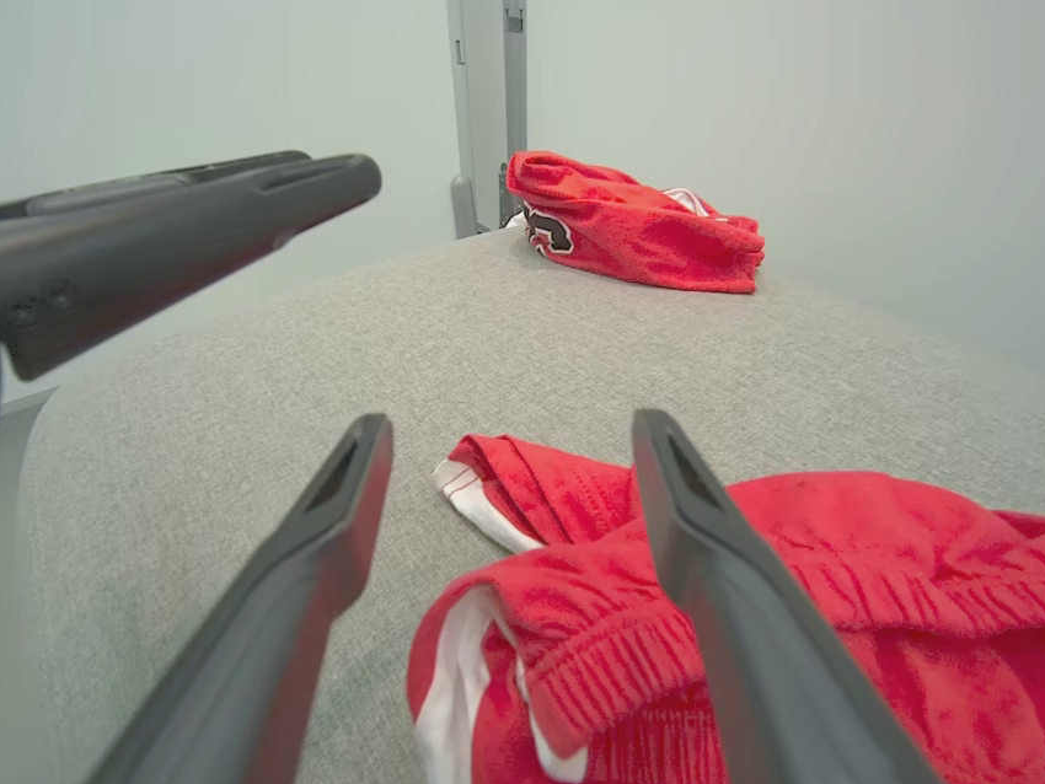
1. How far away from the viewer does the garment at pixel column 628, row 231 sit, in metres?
The depth is 0.403 metres.
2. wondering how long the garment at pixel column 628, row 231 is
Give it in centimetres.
I make the garment at pixel column 628, row 231 about 18.1 centimetres.
